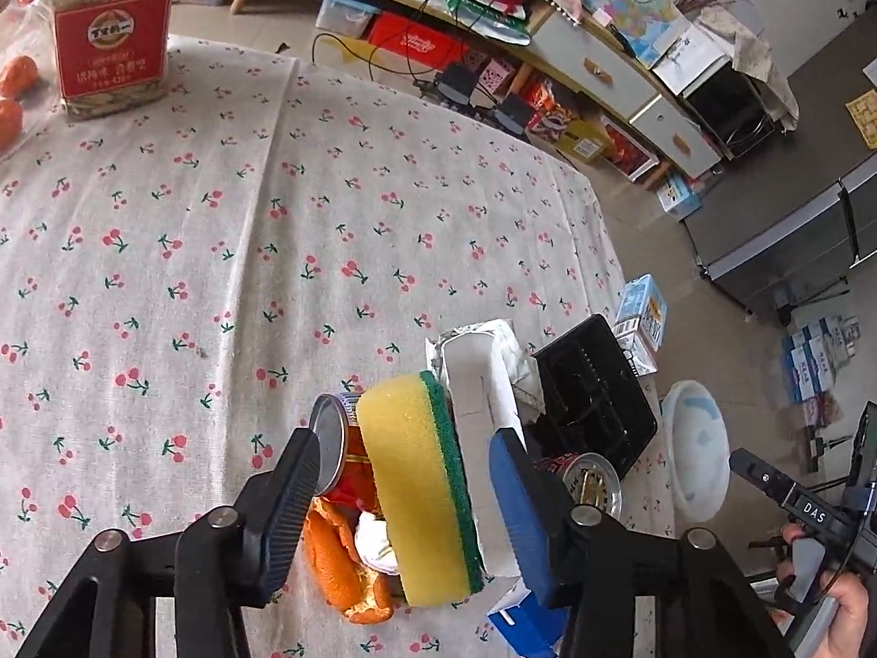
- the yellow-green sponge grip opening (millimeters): 29
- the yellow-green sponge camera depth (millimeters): 128
